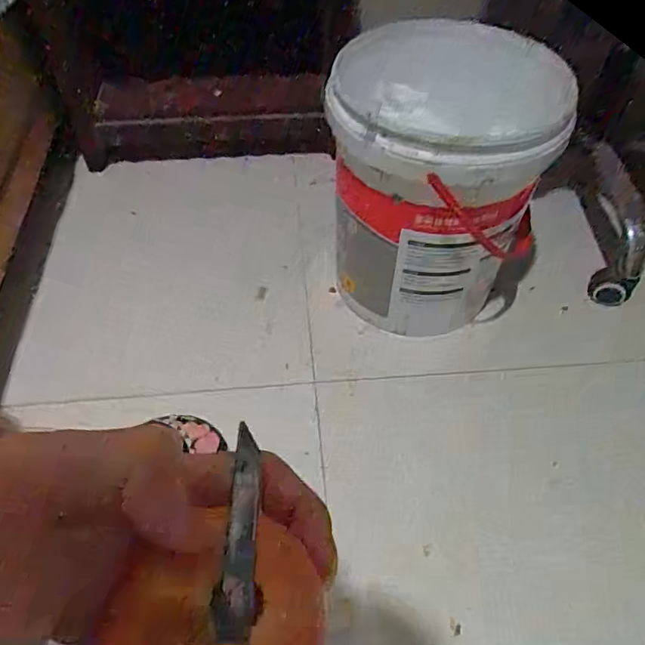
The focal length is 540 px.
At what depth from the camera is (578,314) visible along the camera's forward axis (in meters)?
0.932

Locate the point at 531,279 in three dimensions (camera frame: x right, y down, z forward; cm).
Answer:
(35.6, -7.4, 92.0)

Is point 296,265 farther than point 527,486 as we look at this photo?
Yes

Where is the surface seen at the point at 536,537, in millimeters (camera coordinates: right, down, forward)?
(270, 271, 681)

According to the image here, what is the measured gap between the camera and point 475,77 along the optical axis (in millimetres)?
771

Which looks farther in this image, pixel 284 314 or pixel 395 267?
pixel 284 314

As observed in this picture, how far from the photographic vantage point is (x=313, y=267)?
0.879 metres

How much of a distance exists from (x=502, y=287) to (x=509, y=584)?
18.67 inches

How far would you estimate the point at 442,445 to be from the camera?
29.94 inches

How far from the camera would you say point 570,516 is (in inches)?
27.18

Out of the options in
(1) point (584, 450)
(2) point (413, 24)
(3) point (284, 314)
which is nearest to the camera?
(2) point (413, 24)

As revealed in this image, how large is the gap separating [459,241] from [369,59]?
0.281m

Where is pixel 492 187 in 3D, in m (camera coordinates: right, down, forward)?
(0.198, -0.157, 0.627)

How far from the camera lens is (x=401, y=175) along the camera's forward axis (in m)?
0.642

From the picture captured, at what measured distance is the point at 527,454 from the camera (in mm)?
745

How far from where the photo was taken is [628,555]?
0.658m

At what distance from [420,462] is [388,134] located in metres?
0.437

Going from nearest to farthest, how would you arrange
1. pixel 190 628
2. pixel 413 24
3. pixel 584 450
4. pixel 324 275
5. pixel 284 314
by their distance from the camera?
pixel 190 628 < pixel 413 24 < pixel 584 450 < pixel 324 275 < pixel 284 314

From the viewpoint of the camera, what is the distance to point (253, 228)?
2.847ft

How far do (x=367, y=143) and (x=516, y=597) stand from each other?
0.565m

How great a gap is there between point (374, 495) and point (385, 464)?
0.155 feet

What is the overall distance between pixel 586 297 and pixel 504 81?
1.270 ft
